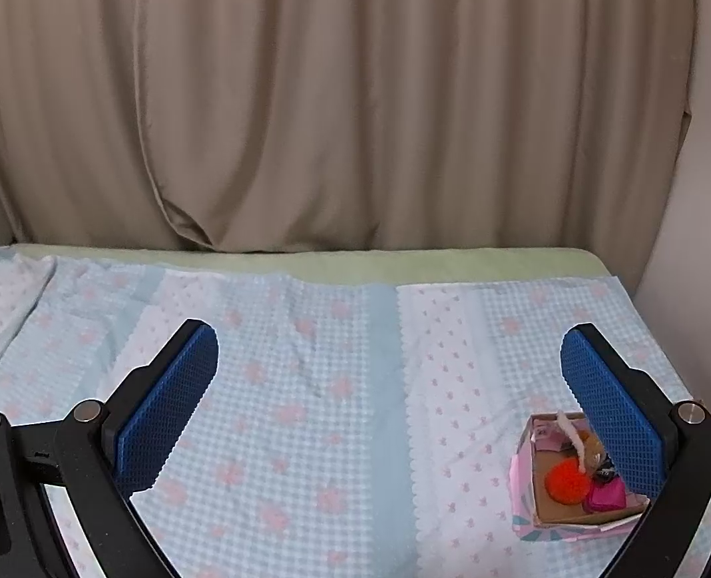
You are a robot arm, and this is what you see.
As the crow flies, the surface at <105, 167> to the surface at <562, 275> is 1133 mm.
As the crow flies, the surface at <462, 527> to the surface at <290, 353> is 406 mm.
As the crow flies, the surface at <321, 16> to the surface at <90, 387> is 833 mm.
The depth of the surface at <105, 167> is 863 mm.
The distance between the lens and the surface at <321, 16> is 669 mm.
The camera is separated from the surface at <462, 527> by 458 mm.
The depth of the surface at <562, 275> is 849 mm.
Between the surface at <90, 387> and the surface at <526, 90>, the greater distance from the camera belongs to the surface at <526, 90>.
